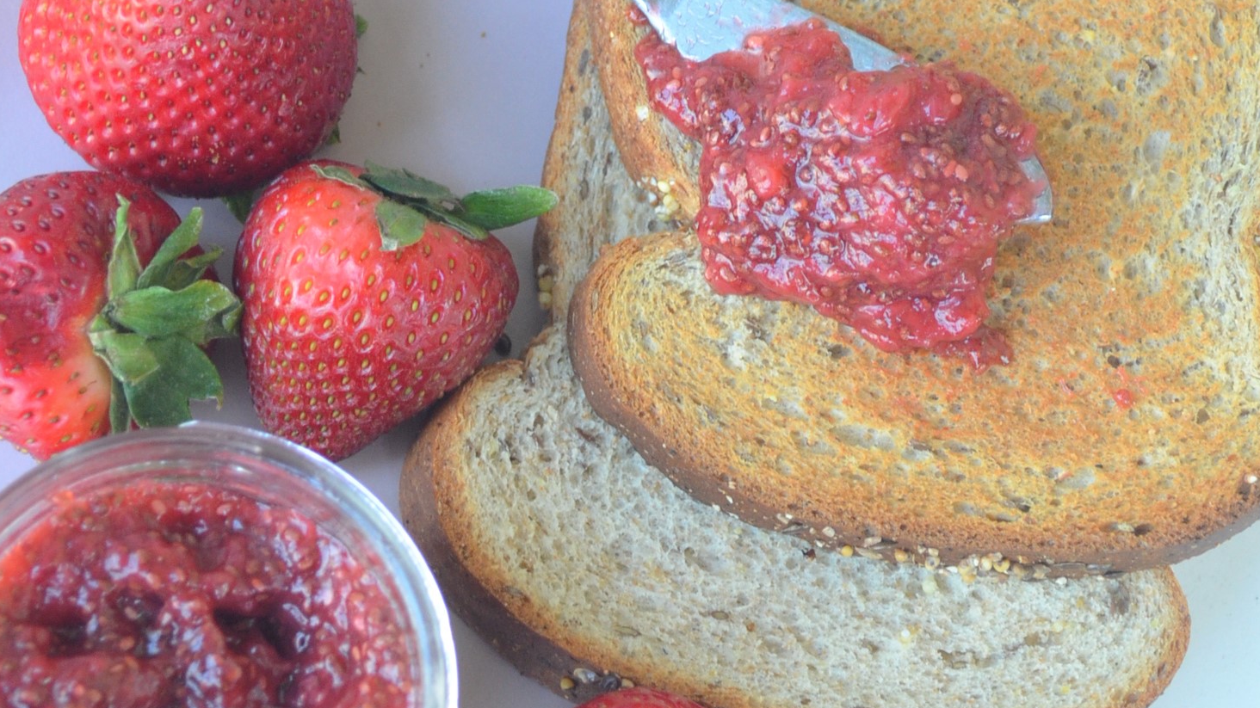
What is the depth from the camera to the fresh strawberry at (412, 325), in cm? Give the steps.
Edge pixels: (235, 289), (517, 289)
Physical size across the view ~ 3.9 cm
Size in the image = 517 - 235 = 282 px
Focal length ~ 3530 px
Distance from the camera = focal length * physical size / size in the image = 3530 * 3.9 / 282 = 48.8 cm
